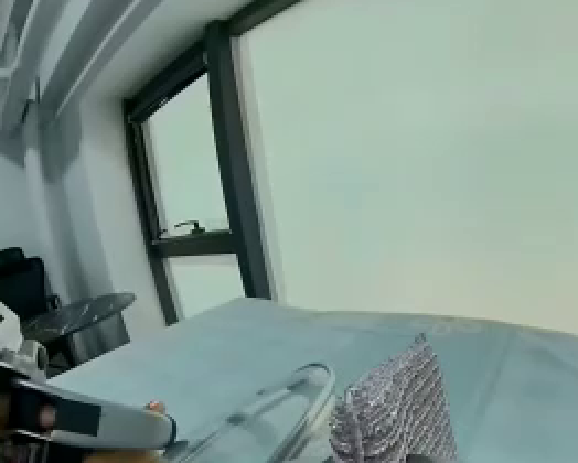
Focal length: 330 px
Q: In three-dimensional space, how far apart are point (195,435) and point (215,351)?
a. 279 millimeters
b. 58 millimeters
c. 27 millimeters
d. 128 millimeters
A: a
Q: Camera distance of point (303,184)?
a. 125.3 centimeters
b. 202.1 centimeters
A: a
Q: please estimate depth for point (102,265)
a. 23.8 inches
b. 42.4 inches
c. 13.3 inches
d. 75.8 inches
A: d
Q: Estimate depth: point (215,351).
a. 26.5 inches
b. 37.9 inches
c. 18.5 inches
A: a
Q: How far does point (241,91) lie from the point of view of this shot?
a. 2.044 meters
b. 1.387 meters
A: b
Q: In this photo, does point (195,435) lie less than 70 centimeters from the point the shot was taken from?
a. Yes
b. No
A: a
